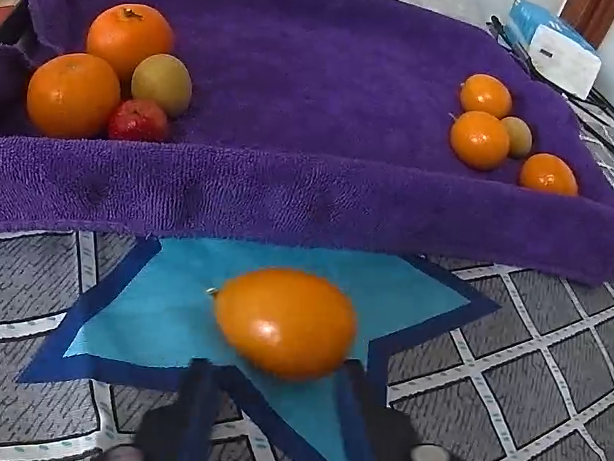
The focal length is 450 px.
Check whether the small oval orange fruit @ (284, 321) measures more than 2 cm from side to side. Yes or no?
yes
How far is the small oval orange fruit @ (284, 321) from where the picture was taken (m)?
0.12 m
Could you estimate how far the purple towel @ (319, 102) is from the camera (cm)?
22 cm
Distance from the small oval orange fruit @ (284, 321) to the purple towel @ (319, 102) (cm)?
14 cm
